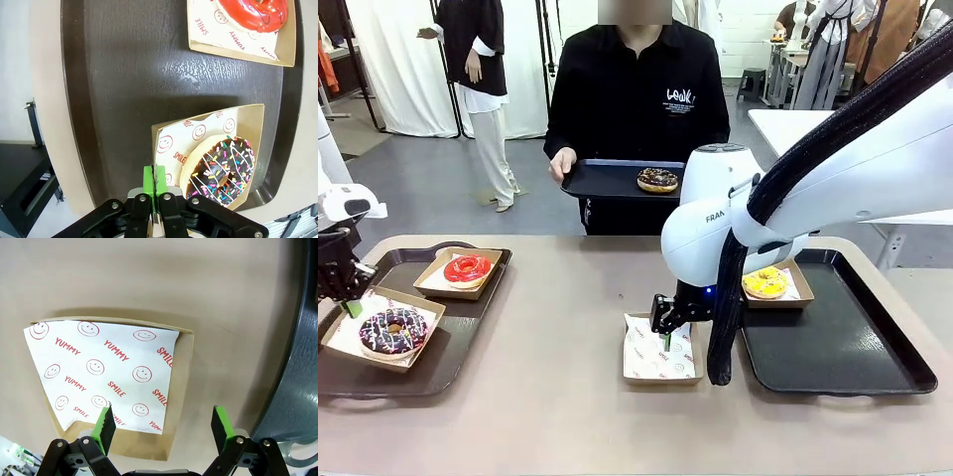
1. How much farther from the camera is the spot at pixel x=36, y=122 than the cardboard box located at x=248, y=119? Answer in centimetres. Digits only.
84.8
2. Less than 7 cm from the camera: is that where the red donut located at x=253, y=12 is?
No.
3. Which is farther out, the spot at pixel x=285, y=138 or the spot at pixel x=16, y=123?
spot at pixel x=16, y=123
4. Tell me the distance between the spot at pixel x=285, y=138 and the cardboard box located at x=248, y=119. Answer in centimetres. Digits only.
8.1
5. The spot at pixel x=227, y=180 or the spot at pixel x=35, y=118: which one is nearer the camera?
spot at pixel x=227, y=180
6. So how far is the red donut located at x=253, y=12 from the spot at pixel x=227, y=180? Answer in centimetres. Digits only.
17.8
7. Range to the spot at pixel x=81, y=63? Answer in centimetres. Digits only.
18.5
8. In three-dimensional space, how far apart are the spot at pixel x=183, y=145 and the spot at pixel x=36, y=122? Answer in centimetres. Digits only.
122.9
